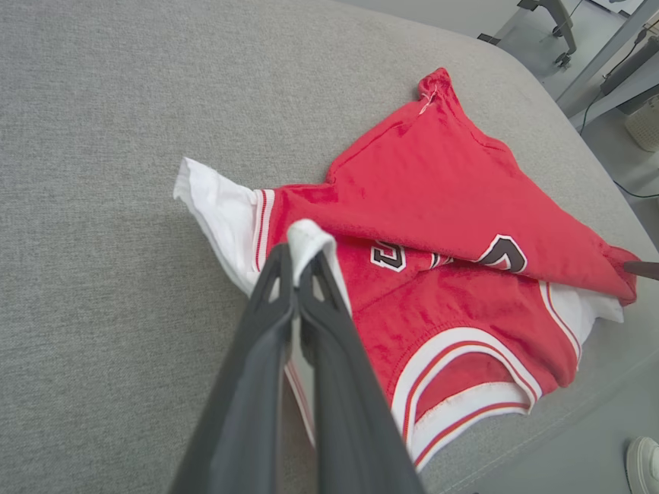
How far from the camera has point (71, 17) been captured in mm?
224

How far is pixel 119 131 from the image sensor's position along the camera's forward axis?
0.205m

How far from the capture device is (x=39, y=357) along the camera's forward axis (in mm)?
149

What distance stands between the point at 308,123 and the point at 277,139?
36 millimetres

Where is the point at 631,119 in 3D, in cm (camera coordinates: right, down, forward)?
(149.3, -63.4, 194.9)

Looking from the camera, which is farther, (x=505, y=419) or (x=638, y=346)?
(x=638, y=346)

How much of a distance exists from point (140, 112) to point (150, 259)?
0.099 metres

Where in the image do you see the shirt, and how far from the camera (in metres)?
(443, 189), 0.319 metres

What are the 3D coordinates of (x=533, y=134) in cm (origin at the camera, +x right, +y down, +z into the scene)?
(25.0, -14.0, 48.2)

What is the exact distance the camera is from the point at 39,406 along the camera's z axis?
0.473ft

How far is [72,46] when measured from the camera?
0.213 meters

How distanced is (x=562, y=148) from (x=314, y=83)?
0.375 m

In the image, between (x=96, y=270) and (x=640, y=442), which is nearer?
(x=96, y=270)

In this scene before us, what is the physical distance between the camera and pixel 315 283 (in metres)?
0.091

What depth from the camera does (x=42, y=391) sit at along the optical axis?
5.75 inches

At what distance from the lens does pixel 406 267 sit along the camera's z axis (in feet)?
0.797

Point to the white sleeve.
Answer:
[223,211]

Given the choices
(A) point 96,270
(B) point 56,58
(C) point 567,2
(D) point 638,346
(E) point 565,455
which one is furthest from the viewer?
(C) point 567,2

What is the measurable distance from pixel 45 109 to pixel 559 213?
15.82 inches
